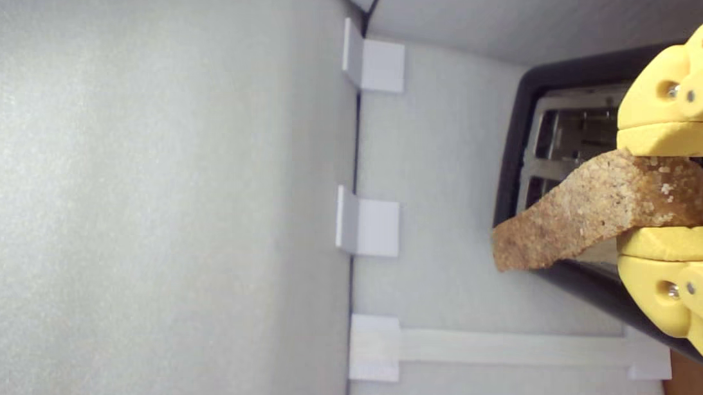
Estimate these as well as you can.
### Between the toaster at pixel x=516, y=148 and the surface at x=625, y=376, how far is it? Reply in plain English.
Straight-line distance, the surface at x=625, y=376 to the toaster at pixel x=516, y=148: 14.9 inches.

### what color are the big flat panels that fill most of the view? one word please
grey

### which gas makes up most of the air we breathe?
nitrogen

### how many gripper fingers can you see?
two fingers

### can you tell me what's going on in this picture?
a yellow gripper is holding a brown piece of what looks like bread near a dark-rimmed thing with metal slots, next to pale grey panels.

